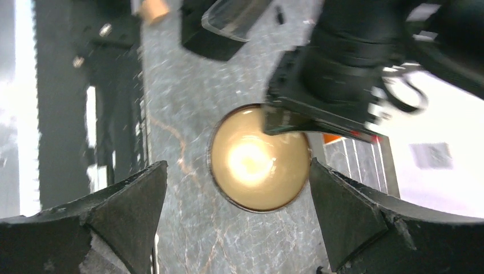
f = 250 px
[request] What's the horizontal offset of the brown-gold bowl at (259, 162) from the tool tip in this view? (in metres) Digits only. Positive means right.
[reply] 0.024
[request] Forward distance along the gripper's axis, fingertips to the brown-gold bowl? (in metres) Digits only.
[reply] 0.083
